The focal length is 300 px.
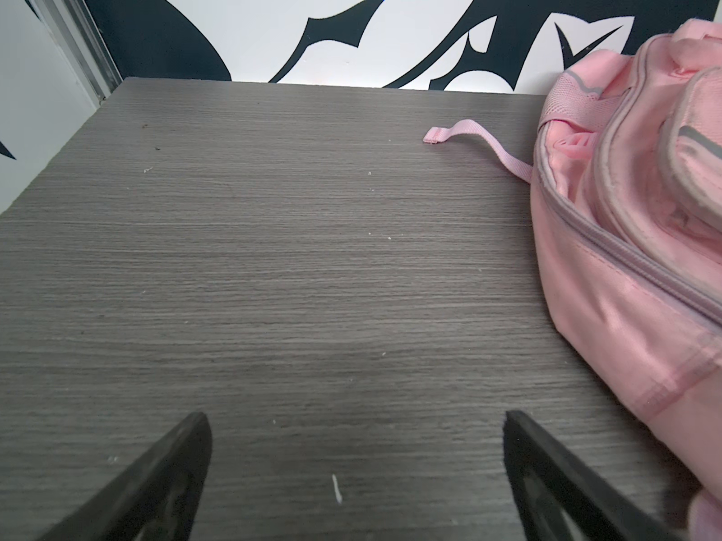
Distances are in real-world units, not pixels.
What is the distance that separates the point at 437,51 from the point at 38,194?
45.0 cm

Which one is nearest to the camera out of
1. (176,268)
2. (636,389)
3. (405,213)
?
(636,389)

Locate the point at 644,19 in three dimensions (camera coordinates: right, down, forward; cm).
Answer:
(35.6, -29.7, 38.3)

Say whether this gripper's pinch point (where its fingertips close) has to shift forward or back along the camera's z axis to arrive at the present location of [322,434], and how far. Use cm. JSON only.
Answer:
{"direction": "forward", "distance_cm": 5.5}

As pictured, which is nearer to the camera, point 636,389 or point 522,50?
point 636,389

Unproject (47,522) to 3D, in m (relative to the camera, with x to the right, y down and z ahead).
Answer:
(-0.129, 0.097, 0.124)

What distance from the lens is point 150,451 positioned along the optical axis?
0.074 m

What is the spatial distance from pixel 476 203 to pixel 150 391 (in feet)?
0.843

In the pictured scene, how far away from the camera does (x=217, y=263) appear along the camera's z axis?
0.675 ft

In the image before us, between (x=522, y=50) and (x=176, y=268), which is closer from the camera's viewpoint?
(x=176, y=268)

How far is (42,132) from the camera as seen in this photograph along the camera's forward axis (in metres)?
0.295

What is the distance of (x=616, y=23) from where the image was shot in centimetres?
38.4

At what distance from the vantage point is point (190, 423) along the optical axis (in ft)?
0.282

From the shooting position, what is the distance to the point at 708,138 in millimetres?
179

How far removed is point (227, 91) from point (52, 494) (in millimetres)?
375

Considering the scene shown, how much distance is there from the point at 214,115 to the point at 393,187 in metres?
0.219

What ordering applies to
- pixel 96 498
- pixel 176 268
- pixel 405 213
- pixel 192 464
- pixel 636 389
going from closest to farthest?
pixel 96 498, pixel 192 464, pixel 636 389, pixel 176 268, pixel 405 213

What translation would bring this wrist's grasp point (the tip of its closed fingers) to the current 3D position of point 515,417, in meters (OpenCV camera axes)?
(0.049, -0.007, -0.003)

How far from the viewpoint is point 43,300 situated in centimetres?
18.2

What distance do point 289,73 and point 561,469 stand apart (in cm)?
45.4

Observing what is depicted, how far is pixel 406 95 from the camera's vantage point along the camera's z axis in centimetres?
37.5

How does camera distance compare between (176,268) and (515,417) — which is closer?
(515,417)

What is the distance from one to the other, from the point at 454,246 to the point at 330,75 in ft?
1.014

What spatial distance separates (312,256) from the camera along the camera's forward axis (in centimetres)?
21.4

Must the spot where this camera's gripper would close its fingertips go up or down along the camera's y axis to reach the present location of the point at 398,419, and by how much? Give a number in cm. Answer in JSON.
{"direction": "down", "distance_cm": 2.3}

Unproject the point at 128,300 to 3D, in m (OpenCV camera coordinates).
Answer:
(-0.145, 0.017, 0.185)

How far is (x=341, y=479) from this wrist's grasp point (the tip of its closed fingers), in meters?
0.061
